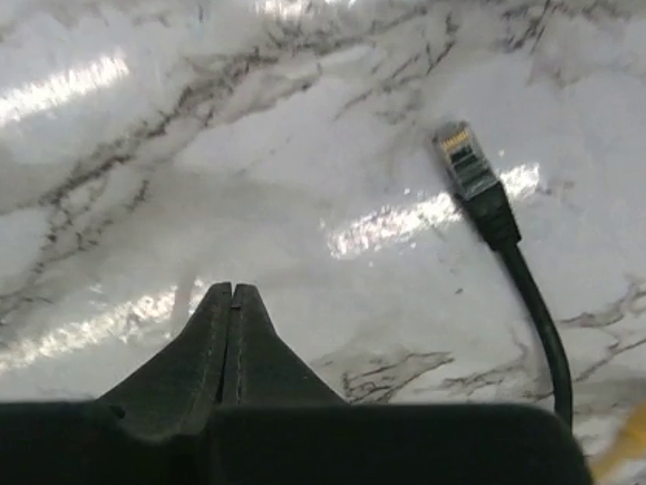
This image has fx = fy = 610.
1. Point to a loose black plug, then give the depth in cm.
x=475, y=178, 19.3 centimeters
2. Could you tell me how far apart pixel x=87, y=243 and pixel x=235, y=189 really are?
5.2 centimeters
